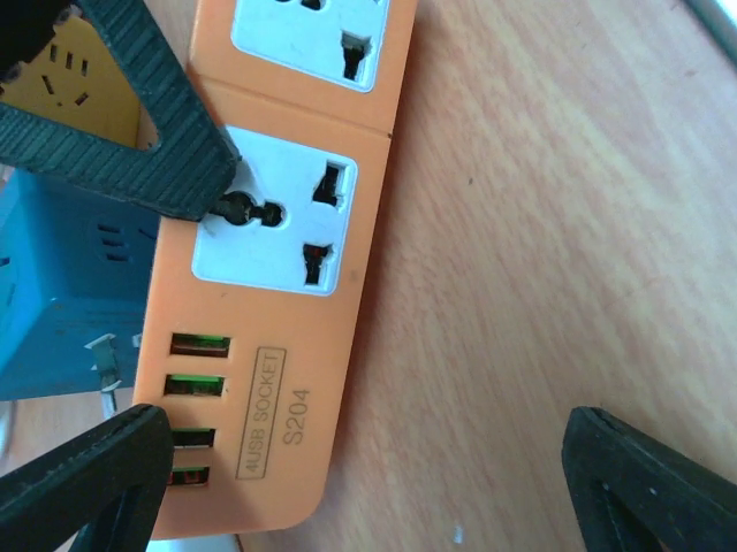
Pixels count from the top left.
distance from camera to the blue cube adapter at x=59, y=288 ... 125 mm
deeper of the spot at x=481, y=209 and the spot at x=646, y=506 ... the spot at x=481, y=209
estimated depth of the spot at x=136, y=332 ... 150 mm
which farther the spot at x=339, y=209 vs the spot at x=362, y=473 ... the spot at x=362, y=473
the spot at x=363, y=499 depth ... 128 mm
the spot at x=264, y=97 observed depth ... 97 mm
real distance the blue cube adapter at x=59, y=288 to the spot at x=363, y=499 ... 105 mm
